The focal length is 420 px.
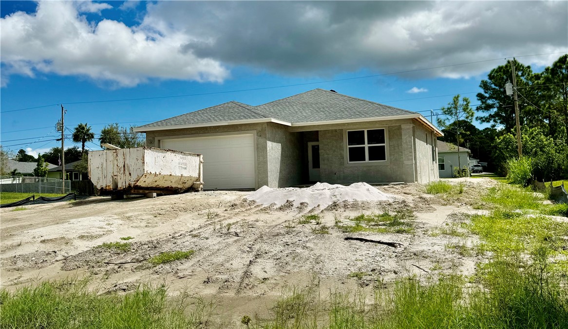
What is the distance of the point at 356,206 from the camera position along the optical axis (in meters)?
11.2

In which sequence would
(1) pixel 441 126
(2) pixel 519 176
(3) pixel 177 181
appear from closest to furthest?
(3) pixel 177 181 → (2) pixel 519 176 → (1) pixel 441 126

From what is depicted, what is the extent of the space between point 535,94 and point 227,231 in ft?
145

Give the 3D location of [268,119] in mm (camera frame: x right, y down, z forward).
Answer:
(-600, -1763, 16531)

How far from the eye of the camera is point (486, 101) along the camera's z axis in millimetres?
47062

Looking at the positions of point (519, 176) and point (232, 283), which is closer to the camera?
point (232, 283)

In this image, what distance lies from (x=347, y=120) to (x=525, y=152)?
16.1 metres

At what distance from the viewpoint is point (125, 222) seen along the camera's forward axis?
9773mm

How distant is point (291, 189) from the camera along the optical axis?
1336 centimetres

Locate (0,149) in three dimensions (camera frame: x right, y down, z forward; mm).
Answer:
(-34299, -1855, 51062)

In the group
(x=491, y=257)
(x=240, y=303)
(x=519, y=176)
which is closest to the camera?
(x=240, y=303)

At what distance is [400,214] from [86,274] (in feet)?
22.6

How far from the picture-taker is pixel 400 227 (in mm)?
8250

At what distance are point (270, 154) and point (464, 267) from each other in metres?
12.3

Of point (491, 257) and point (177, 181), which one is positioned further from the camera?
point (177, 181)

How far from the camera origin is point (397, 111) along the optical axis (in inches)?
696

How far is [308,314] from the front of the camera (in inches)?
167

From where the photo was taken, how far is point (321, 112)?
1956cm

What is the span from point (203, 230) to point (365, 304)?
5.10 m

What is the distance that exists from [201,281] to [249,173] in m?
12.0

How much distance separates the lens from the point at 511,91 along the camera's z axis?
25609 millimetres

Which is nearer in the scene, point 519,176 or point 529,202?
point 529,202

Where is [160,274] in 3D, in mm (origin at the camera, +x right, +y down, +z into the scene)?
(-1705, 1510, 5832)
